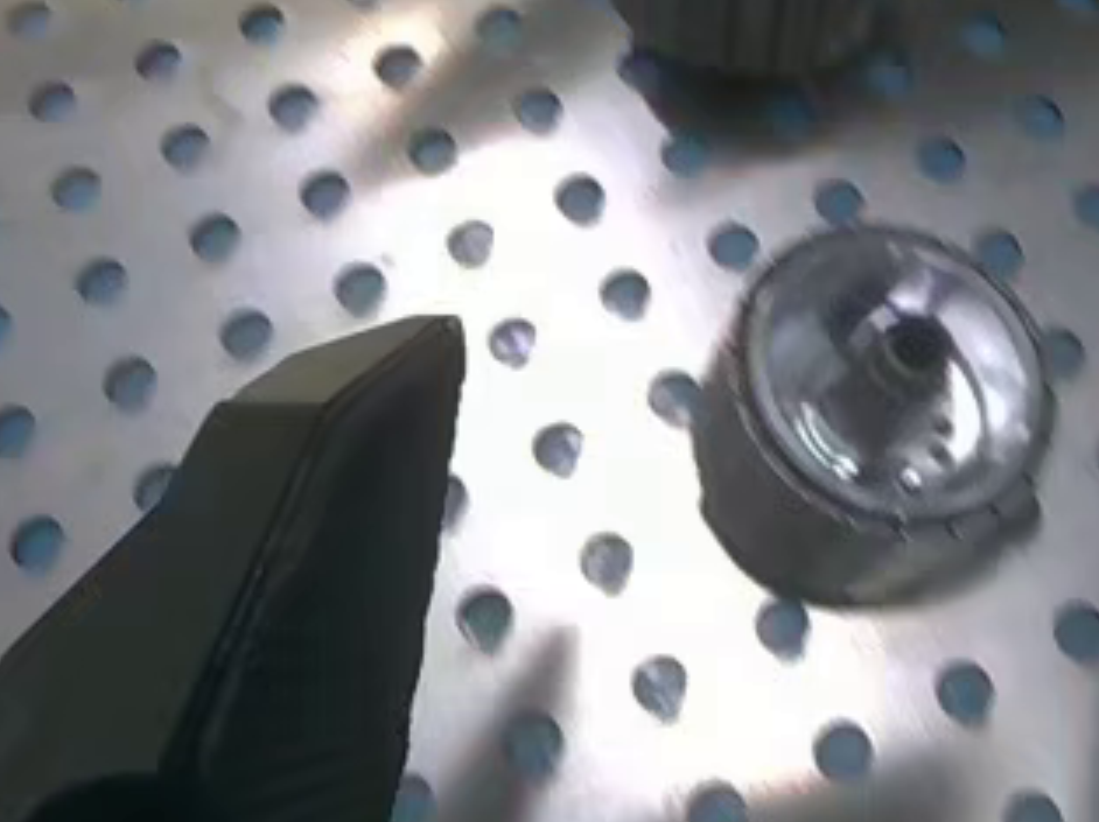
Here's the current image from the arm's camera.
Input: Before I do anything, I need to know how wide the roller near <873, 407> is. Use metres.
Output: 0.036 metres
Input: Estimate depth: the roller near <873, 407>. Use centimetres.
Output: 14.0 centimetres
